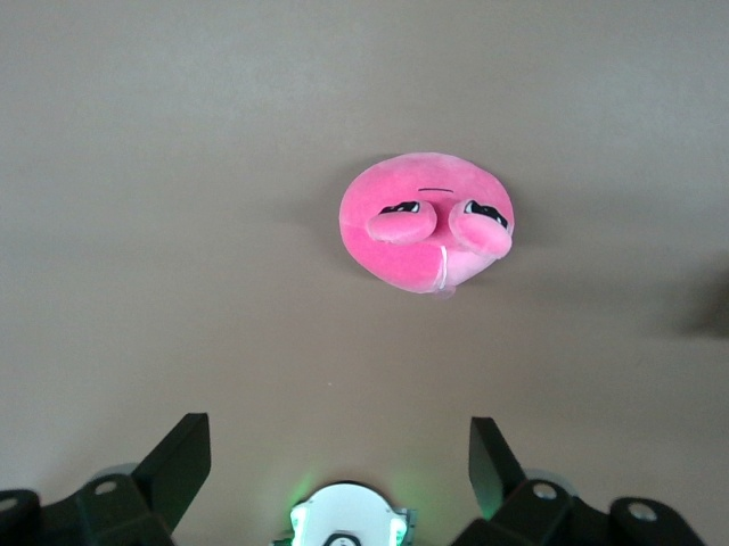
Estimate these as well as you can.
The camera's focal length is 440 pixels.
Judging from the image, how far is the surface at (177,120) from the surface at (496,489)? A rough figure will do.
roughly 555 mm

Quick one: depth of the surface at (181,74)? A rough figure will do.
It's about 518 mm away.

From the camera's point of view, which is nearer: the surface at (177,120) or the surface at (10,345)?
The surface at (177,120) is the nearer one.

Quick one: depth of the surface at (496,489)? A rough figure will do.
Close to 118 mm.

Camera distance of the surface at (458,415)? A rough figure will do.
629 mm or so.

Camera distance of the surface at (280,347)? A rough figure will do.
It's roughly 619 mm from the lens.

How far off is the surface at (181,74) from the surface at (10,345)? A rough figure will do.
My estimate is 487 mm.

